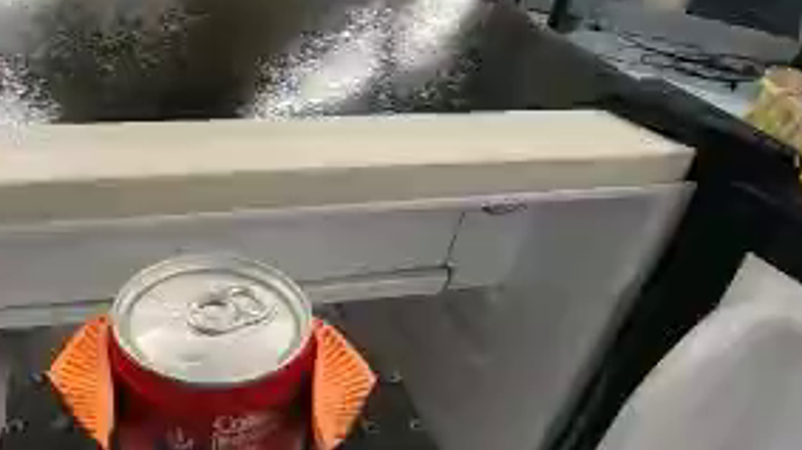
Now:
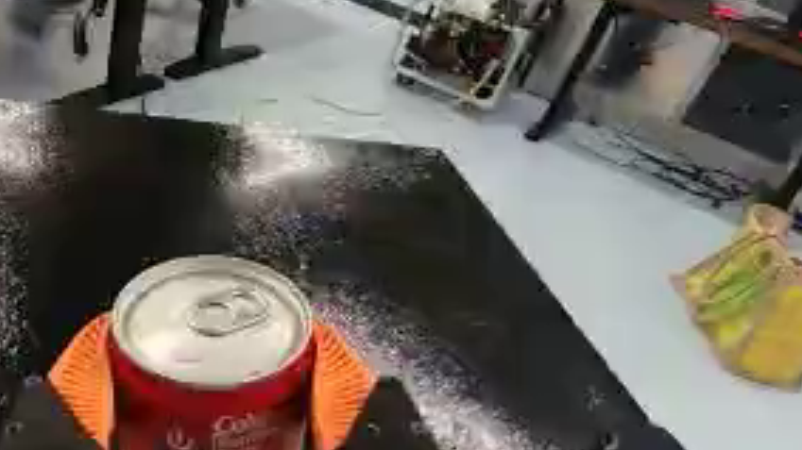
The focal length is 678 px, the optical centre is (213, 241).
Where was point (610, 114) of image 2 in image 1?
[612, 18]
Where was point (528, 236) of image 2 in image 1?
hidden
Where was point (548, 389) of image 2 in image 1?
[545, 76]
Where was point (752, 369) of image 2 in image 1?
hidden
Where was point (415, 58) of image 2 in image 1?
out of view
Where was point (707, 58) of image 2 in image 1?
out of view
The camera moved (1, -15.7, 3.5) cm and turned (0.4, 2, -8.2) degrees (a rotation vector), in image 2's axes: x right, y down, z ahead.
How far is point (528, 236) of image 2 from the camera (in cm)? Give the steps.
In image 1: hidden, so can't triangulate
Depth by eye ≈ 220.6 cm
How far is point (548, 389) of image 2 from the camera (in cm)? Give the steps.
In image 1: (545, 76)
Lens distortion: small
With the camera's turn undone = (545, 76) rotated by (-0.4, -2, 8.2) degrees = (535, 130)
Shift in y = 130 − 389 = -259 px
Pixels from centre = 130 − 241 = -111 px
Depth = (focal length × move down − pixels from centre × move ahead) / shift = (678 × (-15.7) − (-111) × 3.5) / (-259) = (-10644.6 − (-388.5)) / (-259) = -10256.1 / (-259) = 39.6 cm
